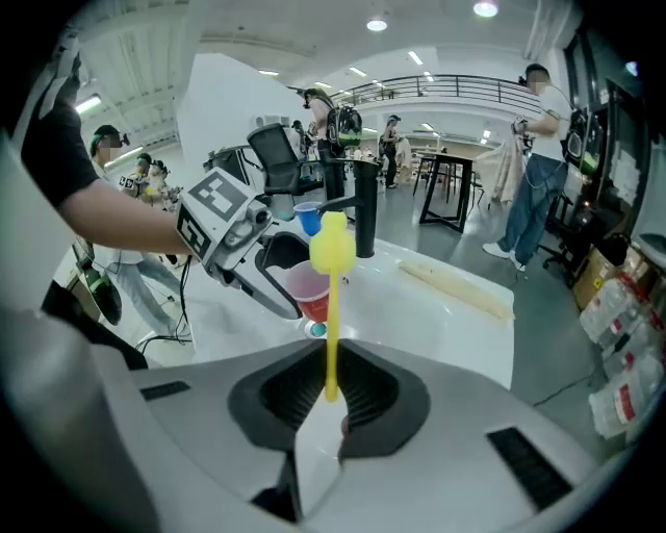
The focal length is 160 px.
what is distance of the spot at <382, 332> to the camera
Answer: About 8 inches
Give the depth of the yellow brush at <331, 251> relative to the camera.
Answer: About 5 inches
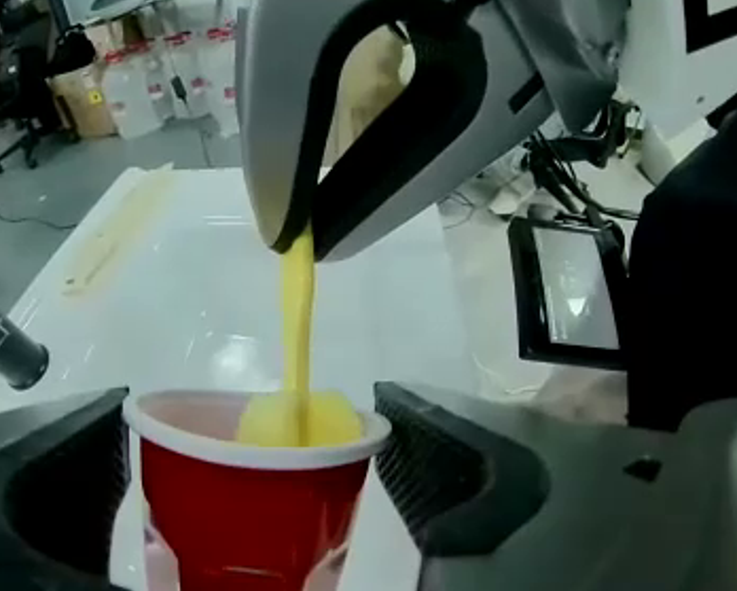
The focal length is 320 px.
what is distance of the spot at <123, 5> to the camera
Answer: About 33 inches
Give the depth of the spot at <15, 352> relative to the camera.
Answer: About 6 inches
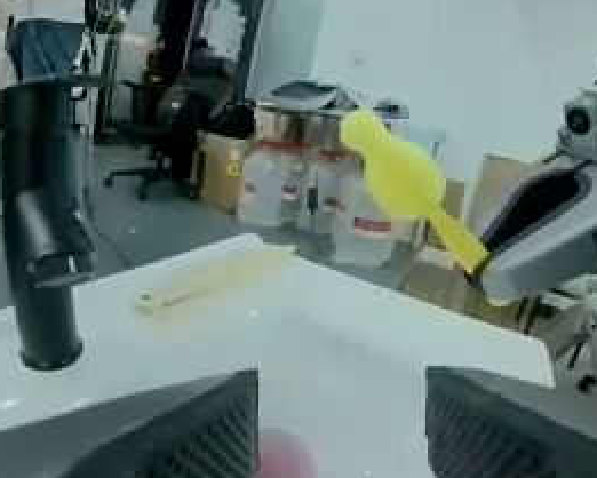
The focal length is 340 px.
what is distance of the spot at <264, 113> to the camera
Answer: About 90 inches
Give the depth of the spot at <490, 42> relative to the camera.
Answer: About 73 inches
